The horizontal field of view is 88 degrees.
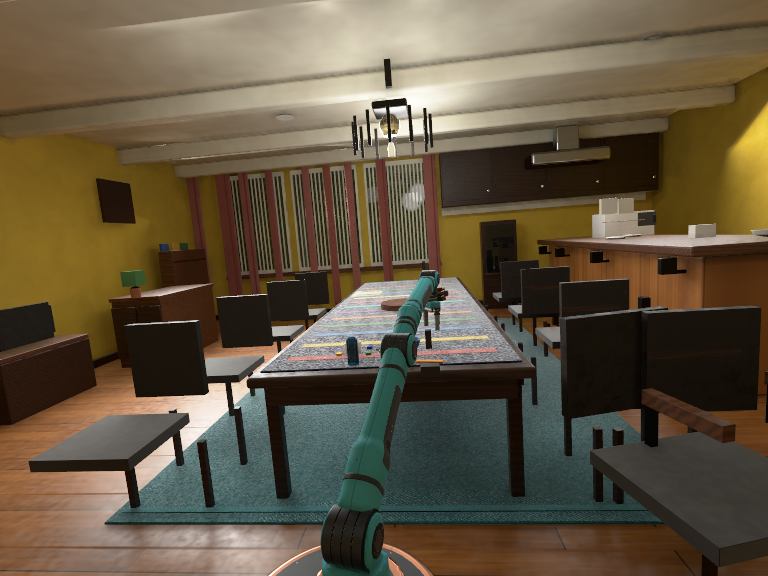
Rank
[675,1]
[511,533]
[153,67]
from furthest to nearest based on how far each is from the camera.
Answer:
[153,67], [675,1], [511,533]

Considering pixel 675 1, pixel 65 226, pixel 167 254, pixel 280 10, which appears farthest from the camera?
pixel 167 254

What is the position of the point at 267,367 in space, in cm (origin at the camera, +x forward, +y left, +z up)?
(217.4, 63.2, -43.1)

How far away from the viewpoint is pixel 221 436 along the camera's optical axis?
3.004m

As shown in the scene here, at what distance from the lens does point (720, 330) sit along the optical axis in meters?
1.809

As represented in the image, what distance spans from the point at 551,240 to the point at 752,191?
2.342 meters

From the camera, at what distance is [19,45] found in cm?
298.4

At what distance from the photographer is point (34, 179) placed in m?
4.645

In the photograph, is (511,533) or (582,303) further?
(582,303)

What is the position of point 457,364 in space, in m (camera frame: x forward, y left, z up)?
(2.010, -0.369, -0.384)

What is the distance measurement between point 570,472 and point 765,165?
194.17 inches

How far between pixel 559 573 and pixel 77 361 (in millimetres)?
4780

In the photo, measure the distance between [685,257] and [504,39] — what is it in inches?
92.19

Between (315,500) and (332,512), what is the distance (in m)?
1.297

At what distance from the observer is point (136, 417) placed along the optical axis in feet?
7.763

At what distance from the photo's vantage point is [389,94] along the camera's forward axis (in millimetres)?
3909

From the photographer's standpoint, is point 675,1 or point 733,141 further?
point 733,141

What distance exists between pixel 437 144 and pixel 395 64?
124.61 inches

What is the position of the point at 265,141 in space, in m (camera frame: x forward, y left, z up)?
(5.724, 1.692, 2.092)

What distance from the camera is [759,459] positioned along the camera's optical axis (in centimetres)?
152.5

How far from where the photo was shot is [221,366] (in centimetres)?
327.3

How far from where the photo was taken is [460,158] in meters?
6.917
